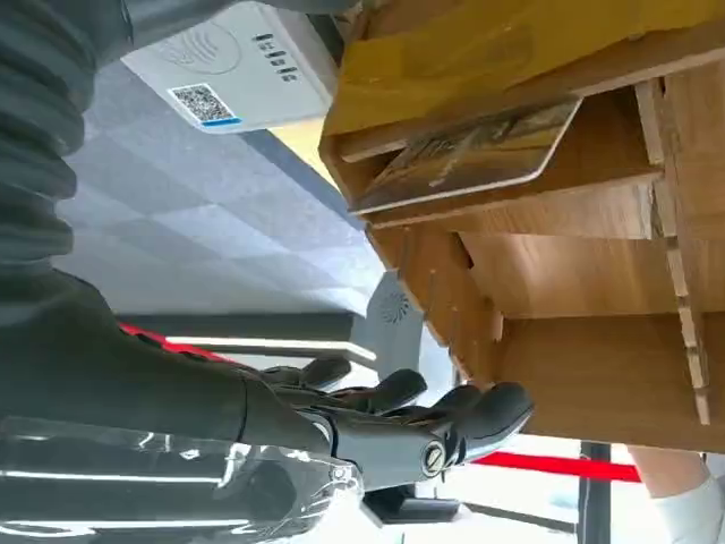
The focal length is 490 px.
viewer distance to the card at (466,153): 13 cm
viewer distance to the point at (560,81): 12 cm
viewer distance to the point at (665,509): 69 cm
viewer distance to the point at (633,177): 13 cm
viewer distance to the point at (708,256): 19 cm
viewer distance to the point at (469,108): 14 cm
